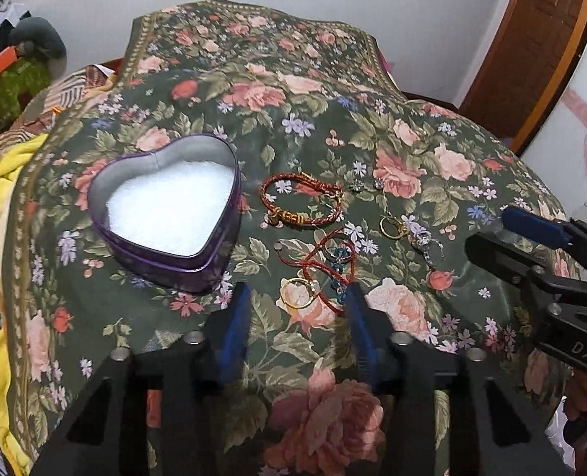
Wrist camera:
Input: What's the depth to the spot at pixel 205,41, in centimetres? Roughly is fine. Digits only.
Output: 45
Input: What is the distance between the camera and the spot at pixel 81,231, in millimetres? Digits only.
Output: 133
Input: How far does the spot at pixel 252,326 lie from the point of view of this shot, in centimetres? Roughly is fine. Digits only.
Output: 13
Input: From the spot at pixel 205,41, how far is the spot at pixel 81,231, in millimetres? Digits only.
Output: 563
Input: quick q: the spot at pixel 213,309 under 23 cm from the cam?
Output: yes
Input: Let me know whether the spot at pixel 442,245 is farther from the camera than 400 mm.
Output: no
